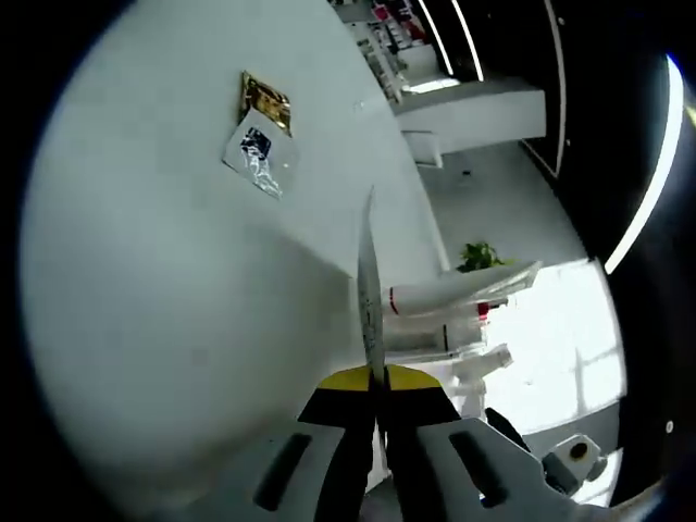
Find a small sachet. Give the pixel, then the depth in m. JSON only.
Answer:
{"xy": [262, 151], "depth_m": 0.141}

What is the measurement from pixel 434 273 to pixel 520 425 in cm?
207.1

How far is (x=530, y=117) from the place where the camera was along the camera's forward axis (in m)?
1.802

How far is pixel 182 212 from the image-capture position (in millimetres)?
82

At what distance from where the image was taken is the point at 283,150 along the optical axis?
0.164 metres

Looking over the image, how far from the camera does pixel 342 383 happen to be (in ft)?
0.303

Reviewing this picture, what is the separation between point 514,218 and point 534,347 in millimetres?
1526

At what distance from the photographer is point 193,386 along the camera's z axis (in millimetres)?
70

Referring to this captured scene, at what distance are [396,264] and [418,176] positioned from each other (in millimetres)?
781

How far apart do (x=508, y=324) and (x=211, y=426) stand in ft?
8.253

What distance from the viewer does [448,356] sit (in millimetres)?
225

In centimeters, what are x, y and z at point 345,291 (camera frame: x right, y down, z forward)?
(-2.4, 2.3, 21.5)

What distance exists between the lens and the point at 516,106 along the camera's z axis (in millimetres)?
1740

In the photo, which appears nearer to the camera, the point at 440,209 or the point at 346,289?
the point at 346,289

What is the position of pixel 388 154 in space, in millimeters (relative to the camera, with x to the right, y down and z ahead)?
(46, -287, 541)

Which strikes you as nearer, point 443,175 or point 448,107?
point 448,107

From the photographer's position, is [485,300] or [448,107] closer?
[485,300]

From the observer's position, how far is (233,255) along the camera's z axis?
0.364ft
